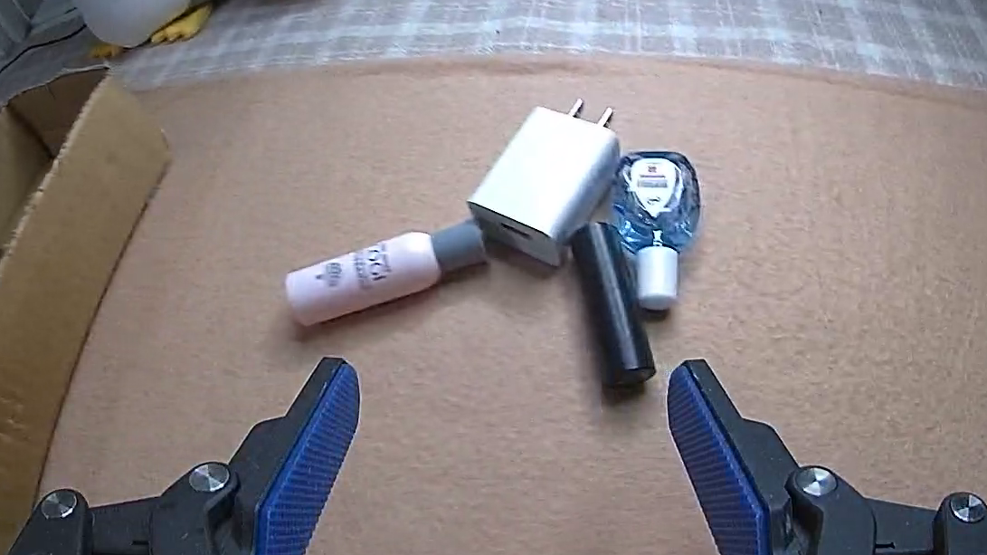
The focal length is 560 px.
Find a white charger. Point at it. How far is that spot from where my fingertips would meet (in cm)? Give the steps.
Where the fingertips would meet: pixel (516, 376), depth ≈ 12.9 cm
White charger: pixel (545, 186), depth ≈ 18.7 cm
Forward = object depth − fingertip depth = 18.7 − 12.9 = 5.8 cm
Right of the fingertips ≈ 1.0 cm
Down from the fingertips ≈ -4.8 cm
Straight-line distance = √(forward² + right² + down²) = √(5.8² + 1.0² + (-4.8)²) = 7.6 cm
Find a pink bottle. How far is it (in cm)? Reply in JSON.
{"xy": [374, 277], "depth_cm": 18.6}
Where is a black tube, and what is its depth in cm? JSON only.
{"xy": [613, 309], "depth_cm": 16.8}
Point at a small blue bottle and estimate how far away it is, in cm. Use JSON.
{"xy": [659, 214], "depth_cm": 18.1}
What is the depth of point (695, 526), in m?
0.140
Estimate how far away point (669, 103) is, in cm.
22.7
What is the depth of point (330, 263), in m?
0.189
